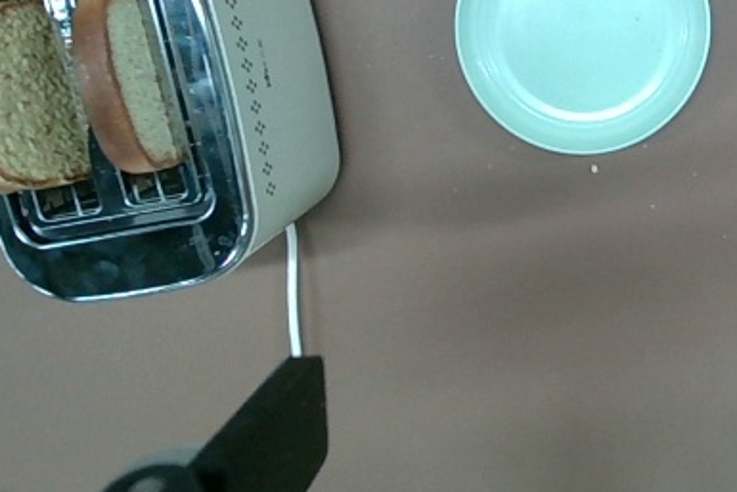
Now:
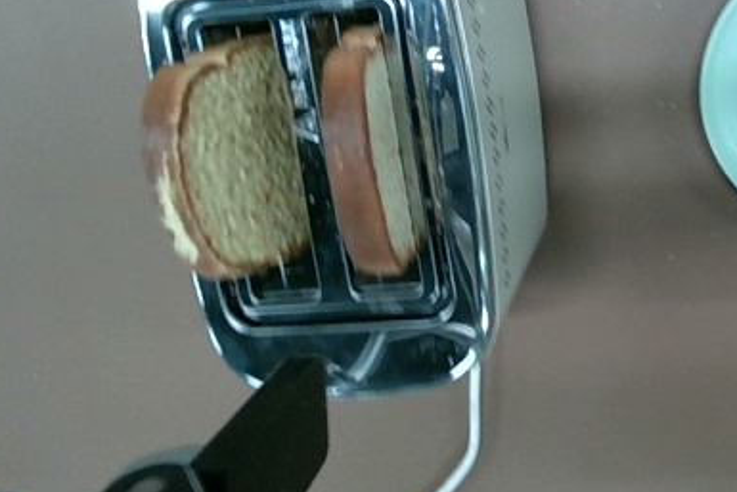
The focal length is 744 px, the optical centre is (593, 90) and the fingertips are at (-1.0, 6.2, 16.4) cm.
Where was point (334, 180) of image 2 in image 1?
[84, 92]
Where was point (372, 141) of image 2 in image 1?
[116, 60]
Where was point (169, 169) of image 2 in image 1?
out of view
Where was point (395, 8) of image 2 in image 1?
out of view
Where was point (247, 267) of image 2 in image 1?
[28, 183]
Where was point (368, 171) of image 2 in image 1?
[112, 82]
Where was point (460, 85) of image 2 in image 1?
[203, 23]
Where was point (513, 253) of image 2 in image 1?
[283, 172]
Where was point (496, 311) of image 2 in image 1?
[255, 209]
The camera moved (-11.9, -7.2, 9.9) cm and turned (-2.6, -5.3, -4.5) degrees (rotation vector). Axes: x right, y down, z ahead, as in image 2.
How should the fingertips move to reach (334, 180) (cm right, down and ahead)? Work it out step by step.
In image 1: (84, 92)
Lens distortion: small
Without the rotation = (84, 92) rotated by (2.6, 5.3, 4.5) degrees = (181, 24)
Shift in y = 24 − 180 = -156 px
Pixels from centre = 24 − 90 = -66 px
Depth = (focal length × move down − pixels from centre × move ahead) ÷ shift = (744 × (-7.2) − (-66) × 9.9) ÷ (-156) = (-5356.8 − (-653.4)) ÷ (-156) = -4703.4 ÷ (-156) = 30.1 cm
Right of the camera = (x − centre x) × depth ÷ focal length = (334 − 593) × 30.1 ÷ 744 = -10.5 cm
Down from the camera = (y − centre y) × depth ÷ focal length = (180 − 90) × 30.1 ÷ 744 = 3.6 cm
Offset = (right, down, depth) − fingertips = (-10.5, 3.6, 30.1) − (-1.0, 6.2, 16.4) = (-9.5, -2.6, 13.7) cm
Between the fingers? no
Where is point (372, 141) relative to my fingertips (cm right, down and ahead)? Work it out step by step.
In image 1: (116, 60)
Lens distortion: small
Without the rotation = (116, 60) rotated by (2.6, 5.3, 4.5) degrees = (211, -4)
Shift in x = 211 − 372 = -161 px
Pixels from centre = 211 − 593 = -382 px
Depth = (focal length × move right − pixels from centre × move ahead) ÷ shift = (744 × (-11.9) − (-382) × 9.9) ÷ (-161) = (-8853.6 − (-3781.8)) ÷ (-161) = -5071.8 ÷ (-161) = 31.5 cm
Right of the camera = (x − centre x) × depth ÷ focal length = (372 − 593) × 31.5 ÷ 744 = -9.4 cm
Down from the camera = (y − centre y) × depth ÷ focal length = (141 − 90) × 31.5 ÷ 744 = 2.2 cm
Offset = (right, down, depth) − fingertips = (-9.4, 2.2, 31.5) − (-1.0, 6.2, 16.4) = (-8.4, -4.0, 15.1) cm
Between the fingers? no
